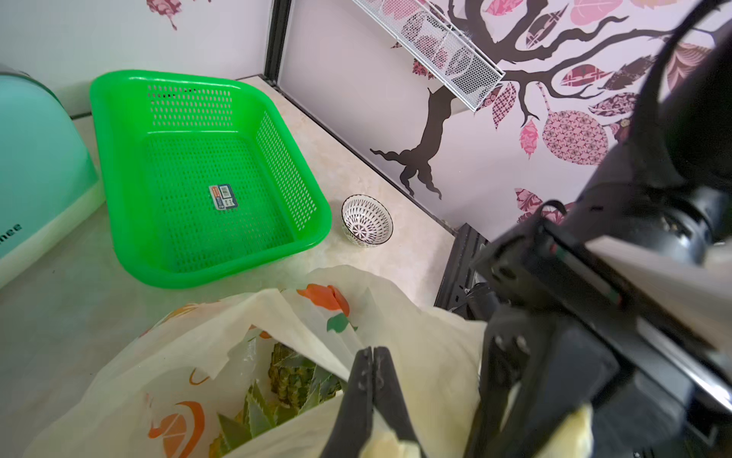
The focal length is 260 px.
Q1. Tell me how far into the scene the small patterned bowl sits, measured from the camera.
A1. 56.5 cm

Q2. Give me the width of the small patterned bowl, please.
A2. 10.6 cm

